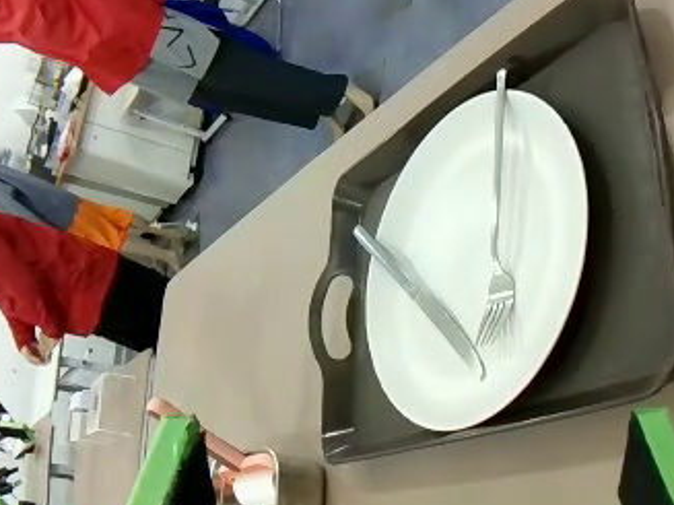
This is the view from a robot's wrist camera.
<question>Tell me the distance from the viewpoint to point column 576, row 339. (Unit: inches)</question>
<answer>17.7 in from the camera.</answer>
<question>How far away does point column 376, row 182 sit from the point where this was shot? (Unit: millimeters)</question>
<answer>That's 718 mm.</answer>
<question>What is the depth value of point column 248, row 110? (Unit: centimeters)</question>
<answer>It's roughly 264.2 cm from the lens.</answer>
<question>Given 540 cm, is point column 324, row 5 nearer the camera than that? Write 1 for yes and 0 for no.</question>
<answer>1</answer>
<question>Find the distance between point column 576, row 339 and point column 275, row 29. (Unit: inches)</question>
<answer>About 148.8 in.</answer>
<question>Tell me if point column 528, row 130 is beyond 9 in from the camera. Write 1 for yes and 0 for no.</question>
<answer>1</answer>
